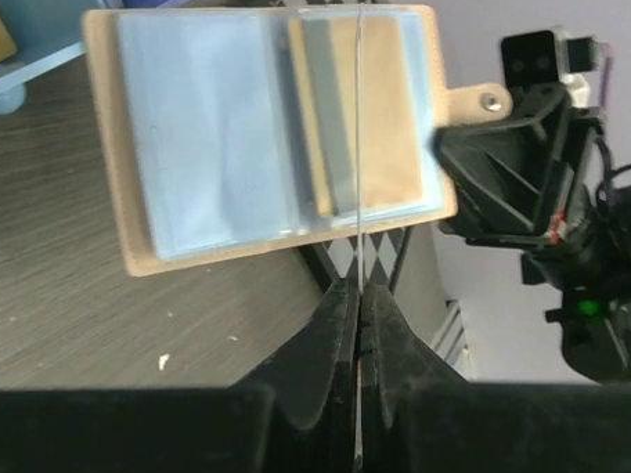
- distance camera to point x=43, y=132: 304 mm
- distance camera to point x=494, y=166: 313 mm
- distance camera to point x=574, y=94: 369 mm
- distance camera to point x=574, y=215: 334 mm
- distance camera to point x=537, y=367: 847 mm
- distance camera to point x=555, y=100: 333 mm
